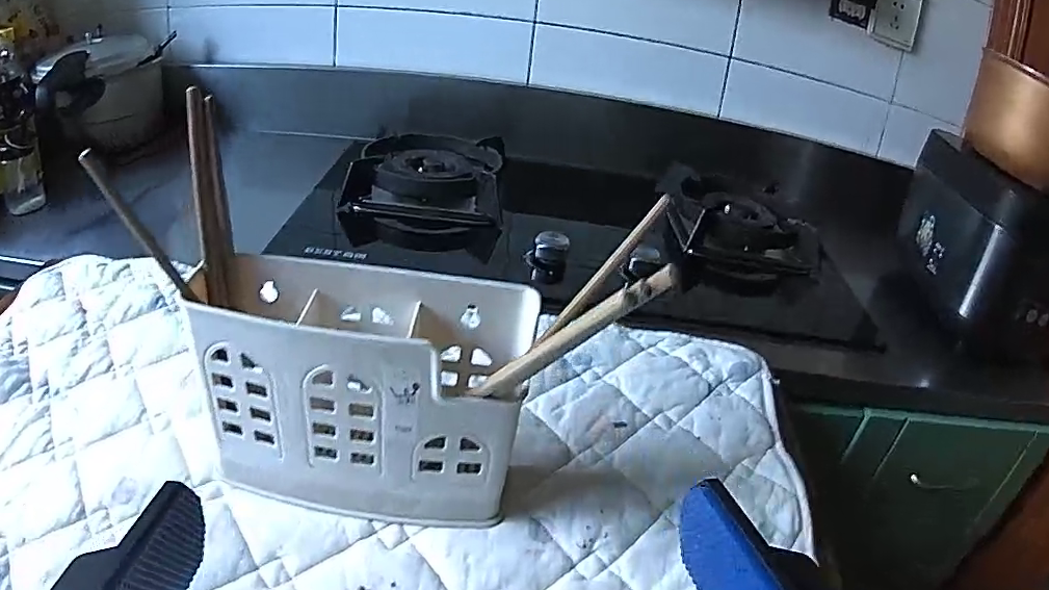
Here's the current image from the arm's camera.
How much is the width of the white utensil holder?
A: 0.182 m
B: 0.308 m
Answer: A: 0.182 m
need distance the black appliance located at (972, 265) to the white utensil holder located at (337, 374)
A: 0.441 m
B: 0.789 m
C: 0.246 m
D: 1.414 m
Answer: B: 0.789 m
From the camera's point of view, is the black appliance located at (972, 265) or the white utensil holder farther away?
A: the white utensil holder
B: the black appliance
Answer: B: the black appliance
